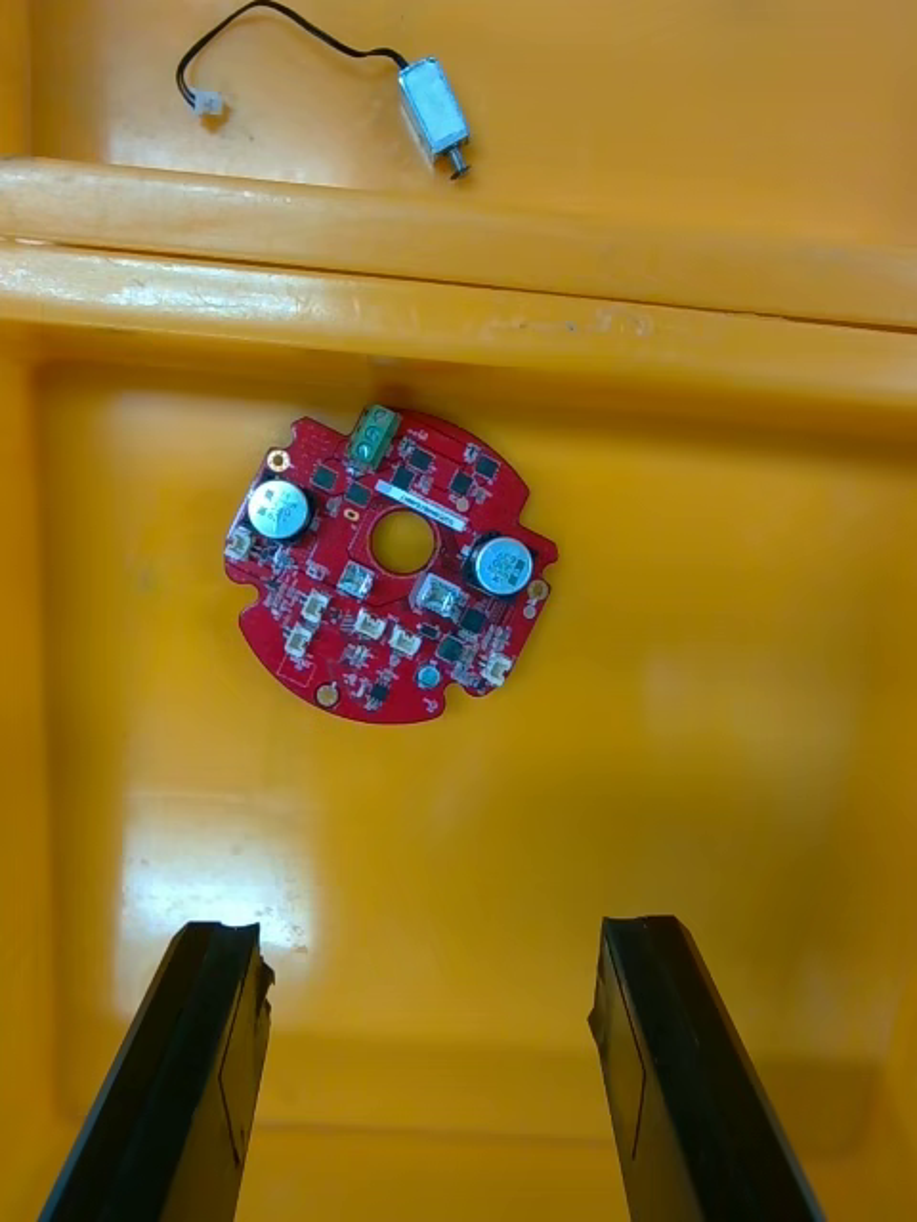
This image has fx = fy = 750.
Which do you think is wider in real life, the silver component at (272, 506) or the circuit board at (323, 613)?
The circuit board
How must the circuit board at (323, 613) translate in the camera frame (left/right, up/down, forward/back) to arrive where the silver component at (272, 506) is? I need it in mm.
Left by 11 mm; up by 29 mm; back by 19 mm
